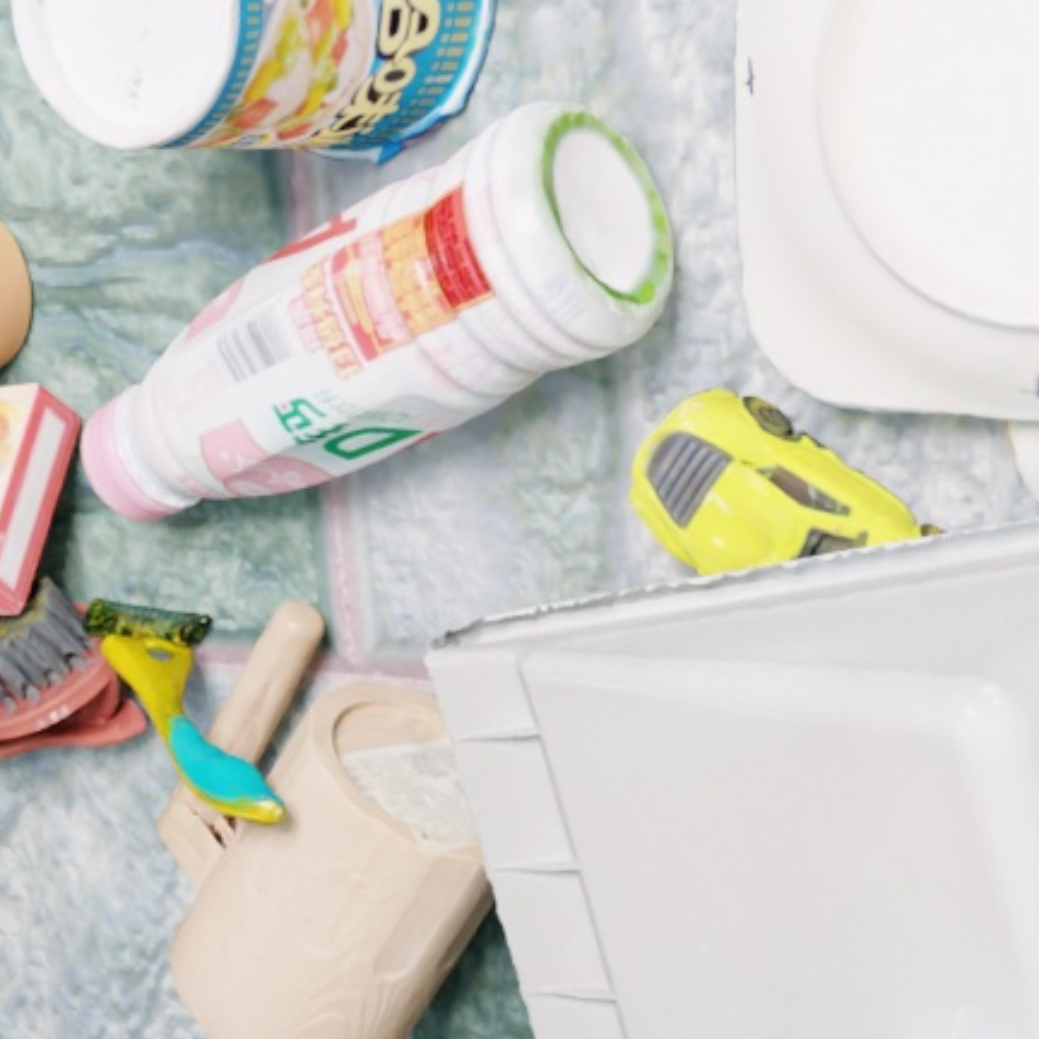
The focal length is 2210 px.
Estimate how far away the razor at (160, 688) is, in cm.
68.7
